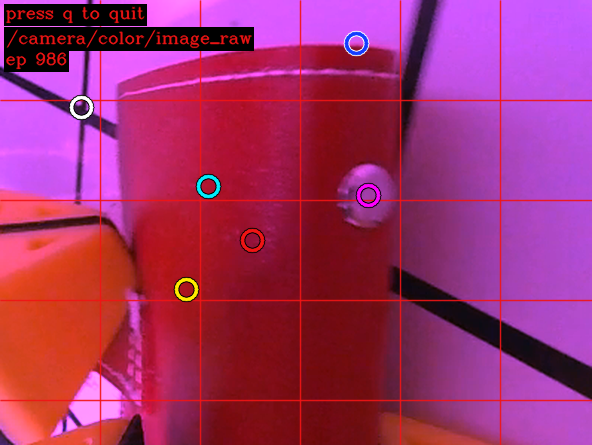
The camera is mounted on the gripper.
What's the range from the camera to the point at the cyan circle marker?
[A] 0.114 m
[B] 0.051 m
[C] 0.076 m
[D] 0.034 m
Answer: C
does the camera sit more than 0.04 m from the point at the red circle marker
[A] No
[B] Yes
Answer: B
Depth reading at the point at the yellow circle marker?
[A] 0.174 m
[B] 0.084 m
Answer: B
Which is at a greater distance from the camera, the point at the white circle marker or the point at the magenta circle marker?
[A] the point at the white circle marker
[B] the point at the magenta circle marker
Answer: A
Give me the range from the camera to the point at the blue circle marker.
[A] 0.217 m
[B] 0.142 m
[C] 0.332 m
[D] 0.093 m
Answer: D
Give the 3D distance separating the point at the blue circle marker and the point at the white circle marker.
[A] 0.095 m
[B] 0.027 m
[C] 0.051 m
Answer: A
